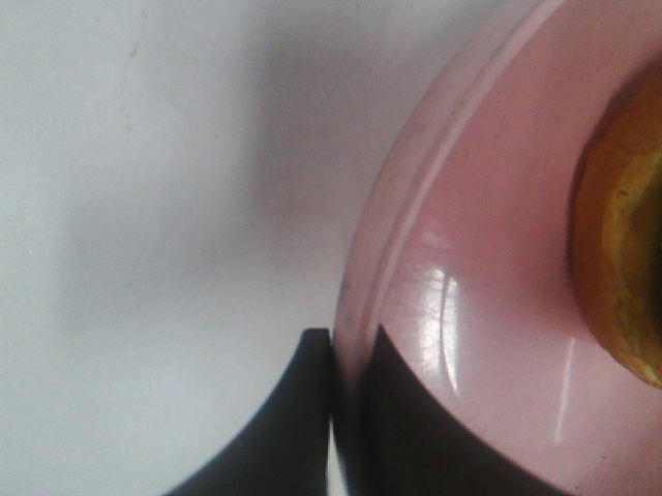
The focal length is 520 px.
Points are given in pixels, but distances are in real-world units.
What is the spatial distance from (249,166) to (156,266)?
0.142 ft

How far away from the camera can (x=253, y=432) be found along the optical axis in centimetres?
7.3

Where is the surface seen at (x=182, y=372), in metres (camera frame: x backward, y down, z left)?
(-0.177, 0.049, 0.050)

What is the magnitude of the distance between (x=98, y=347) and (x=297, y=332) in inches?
2.59

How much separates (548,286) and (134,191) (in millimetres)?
122

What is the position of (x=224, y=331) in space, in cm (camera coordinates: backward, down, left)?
(-17.9, 3.5, 3.7)

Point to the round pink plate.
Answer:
(465,259)

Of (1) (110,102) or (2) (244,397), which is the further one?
(2) (244,397)

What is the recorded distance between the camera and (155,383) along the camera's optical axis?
17.4 cm

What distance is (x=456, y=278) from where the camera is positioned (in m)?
0.129

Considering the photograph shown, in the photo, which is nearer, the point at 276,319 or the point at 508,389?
the point at 508,389

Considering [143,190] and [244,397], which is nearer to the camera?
[143,190]

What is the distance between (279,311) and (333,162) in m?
0.056

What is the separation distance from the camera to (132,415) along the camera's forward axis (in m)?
0.174

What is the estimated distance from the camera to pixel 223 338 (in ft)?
0.588

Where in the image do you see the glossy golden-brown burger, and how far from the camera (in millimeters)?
(621, 238), 130 millimeters

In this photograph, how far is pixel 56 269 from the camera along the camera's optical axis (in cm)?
15.4

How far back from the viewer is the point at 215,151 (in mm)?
162

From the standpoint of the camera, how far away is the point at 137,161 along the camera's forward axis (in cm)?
15.5
